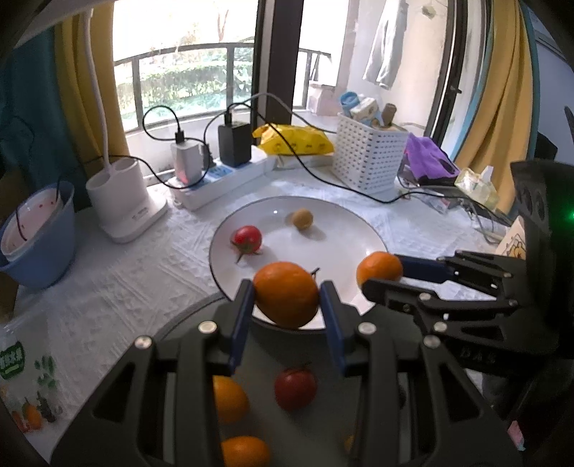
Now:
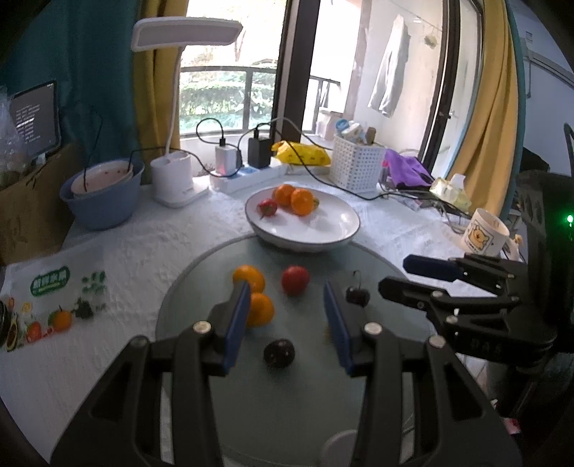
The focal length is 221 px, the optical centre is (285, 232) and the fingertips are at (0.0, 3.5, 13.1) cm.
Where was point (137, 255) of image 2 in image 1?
[80, 331]
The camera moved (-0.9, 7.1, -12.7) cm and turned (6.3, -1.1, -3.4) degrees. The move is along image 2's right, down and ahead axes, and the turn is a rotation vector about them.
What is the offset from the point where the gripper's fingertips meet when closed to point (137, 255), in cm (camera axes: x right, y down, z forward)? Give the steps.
Same point in image 1: (80, 331)
Lens distortion: too large to triangulate
Depth ≈ 25.0 cm
Right of the camera ≈ -20.0 cm
Down from the camera ≈ 3.2 cm
From the fingertips = (right, down, depth) - fingertips = (-20.0, 3.2, 25.0) - (0.0, 3.5, 13.1) = (-20.0, -0.3, 11.9) cm
Between the fingers? no
